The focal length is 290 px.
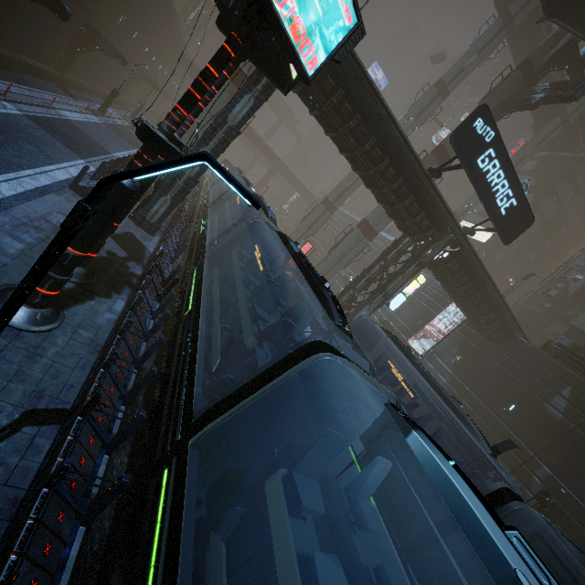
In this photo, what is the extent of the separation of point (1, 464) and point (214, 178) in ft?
103

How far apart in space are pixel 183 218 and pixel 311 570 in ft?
65.2

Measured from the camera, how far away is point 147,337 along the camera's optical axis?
8.70 metres

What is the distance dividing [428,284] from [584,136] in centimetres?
3381

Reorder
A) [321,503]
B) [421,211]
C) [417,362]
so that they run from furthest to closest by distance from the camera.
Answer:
1. [421,211]
2. [417,362]
3. [321,503]

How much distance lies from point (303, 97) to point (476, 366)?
82.4ft

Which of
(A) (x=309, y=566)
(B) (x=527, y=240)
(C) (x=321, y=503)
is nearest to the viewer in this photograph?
(A) (x=309, y=566)

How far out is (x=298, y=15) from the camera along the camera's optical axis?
201 inches

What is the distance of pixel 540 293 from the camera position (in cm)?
3588

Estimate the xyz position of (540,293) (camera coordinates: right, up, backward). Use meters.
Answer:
(30.44, -0.17, -35.88)

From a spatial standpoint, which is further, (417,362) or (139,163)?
(417,362)

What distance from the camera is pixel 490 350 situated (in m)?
25.4

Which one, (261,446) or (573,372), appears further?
(573,372)

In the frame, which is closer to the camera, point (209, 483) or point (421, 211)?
point (209, 483)

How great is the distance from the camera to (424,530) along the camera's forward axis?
7.43 meters

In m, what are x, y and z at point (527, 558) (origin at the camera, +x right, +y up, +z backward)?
(1.99, -2.25, -2.47)

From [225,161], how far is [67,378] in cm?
3651

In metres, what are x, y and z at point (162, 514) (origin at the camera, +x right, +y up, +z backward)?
(-1.89, -3.22, -4.25)

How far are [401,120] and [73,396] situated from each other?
40103 millimetres

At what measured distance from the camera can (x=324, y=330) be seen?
2130cm

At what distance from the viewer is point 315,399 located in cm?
477

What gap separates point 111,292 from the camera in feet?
30.6

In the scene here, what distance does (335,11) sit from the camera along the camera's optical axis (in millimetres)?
5363
